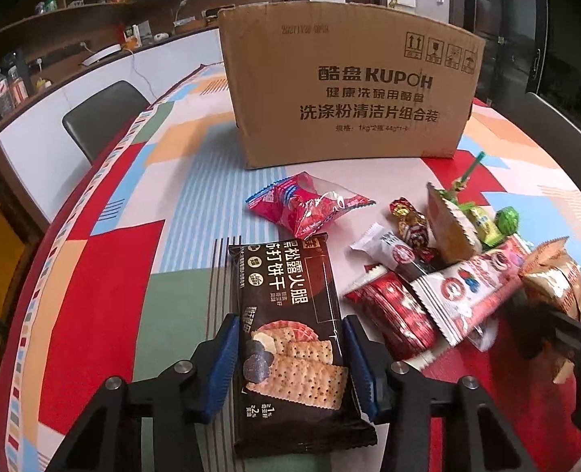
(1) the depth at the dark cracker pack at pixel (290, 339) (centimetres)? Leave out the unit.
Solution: 10.5
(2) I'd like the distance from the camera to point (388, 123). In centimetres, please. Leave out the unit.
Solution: 19.8
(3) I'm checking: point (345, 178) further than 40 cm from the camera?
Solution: no
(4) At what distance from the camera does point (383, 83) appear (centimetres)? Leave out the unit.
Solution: 16.7
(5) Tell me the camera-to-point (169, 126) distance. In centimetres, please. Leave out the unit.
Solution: 35.1
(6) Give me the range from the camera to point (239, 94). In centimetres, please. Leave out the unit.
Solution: 16.6
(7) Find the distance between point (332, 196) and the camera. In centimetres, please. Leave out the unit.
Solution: 14.7
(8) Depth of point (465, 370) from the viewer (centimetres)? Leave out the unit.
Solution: 9.8
